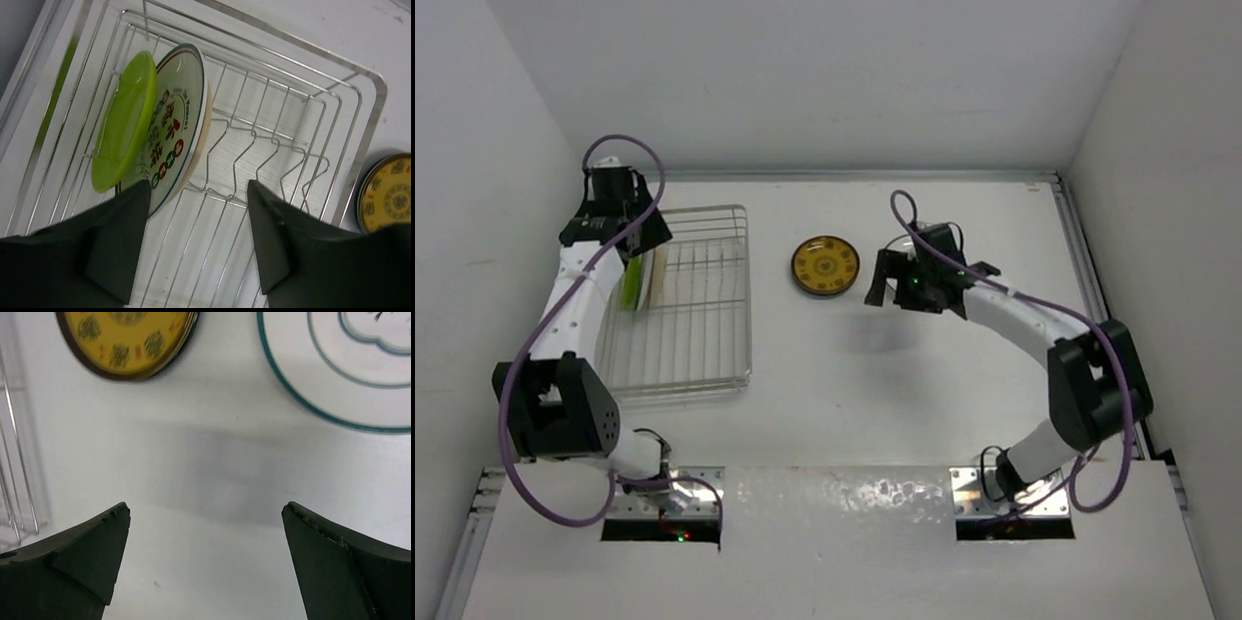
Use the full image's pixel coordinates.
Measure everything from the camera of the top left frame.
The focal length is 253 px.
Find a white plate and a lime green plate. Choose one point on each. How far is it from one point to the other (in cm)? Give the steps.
White plate: at (178, 129), depth ≈ 21.3 cm
Lime green plate: at (125, 122), depth ≈ 23.1 cm
Offset across the image ≈ 5.1 cm
Depth offset = 23.1 - 21.3 = 1.8 cm
Straight-line distance = √(offset across the image² + depth offset²) = √(5.1² + 1.8²) = 5.4 cm
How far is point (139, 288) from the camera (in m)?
0.342
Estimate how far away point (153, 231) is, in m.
0.342
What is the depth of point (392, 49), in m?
0.378
